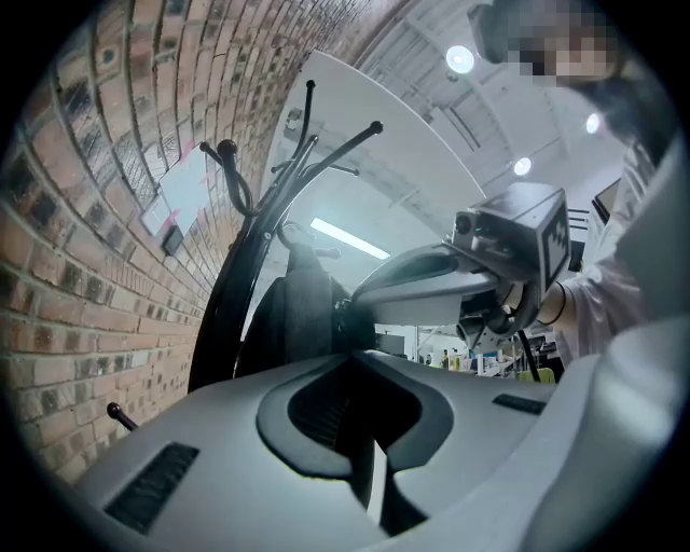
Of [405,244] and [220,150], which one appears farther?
[405,244]

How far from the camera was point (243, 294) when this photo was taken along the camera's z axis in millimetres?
182

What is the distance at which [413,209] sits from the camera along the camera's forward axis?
1853mm

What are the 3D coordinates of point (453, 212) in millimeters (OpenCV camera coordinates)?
(1360, -763, 1768)

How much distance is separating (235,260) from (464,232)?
0.259 m

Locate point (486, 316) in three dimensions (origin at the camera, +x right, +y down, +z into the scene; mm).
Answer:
(108, 33, 100)

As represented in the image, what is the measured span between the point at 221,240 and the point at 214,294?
0.996m

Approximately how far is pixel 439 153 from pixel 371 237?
1464mm

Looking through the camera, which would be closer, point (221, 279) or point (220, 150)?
point (220, 150)

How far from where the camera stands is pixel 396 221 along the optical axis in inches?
82.02

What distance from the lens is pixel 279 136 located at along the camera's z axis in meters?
1.022

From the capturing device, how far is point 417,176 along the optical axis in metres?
1.453

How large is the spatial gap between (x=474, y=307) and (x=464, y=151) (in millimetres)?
2308

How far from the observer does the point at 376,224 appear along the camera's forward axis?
86.10 inches

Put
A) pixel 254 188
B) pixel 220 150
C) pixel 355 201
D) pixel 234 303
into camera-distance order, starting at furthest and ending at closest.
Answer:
1. pixel 355 201
2. pixel 254 188
3. pixel 234 303
4. pixel 220 150

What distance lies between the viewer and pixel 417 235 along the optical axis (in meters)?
2.254

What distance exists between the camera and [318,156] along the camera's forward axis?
1335 millimetres
